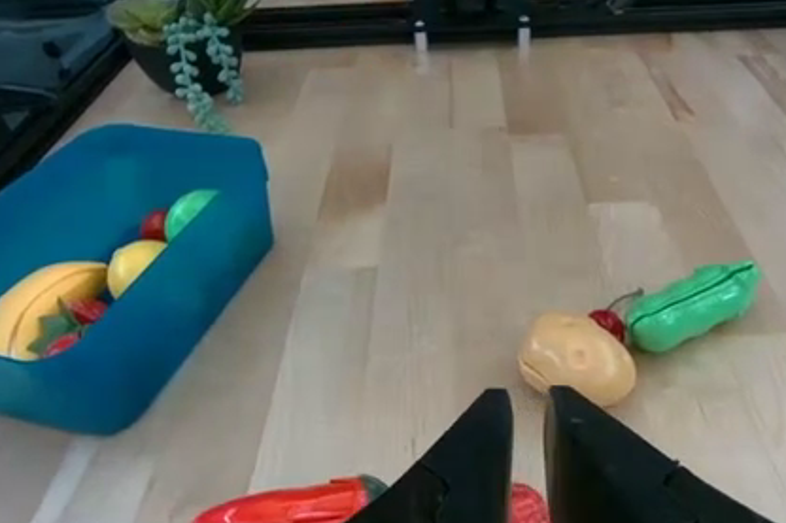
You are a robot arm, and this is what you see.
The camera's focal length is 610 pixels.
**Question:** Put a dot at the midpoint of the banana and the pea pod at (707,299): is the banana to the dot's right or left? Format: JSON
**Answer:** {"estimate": "left"}

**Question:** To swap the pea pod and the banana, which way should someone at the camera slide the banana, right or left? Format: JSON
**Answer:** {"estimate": "right"}

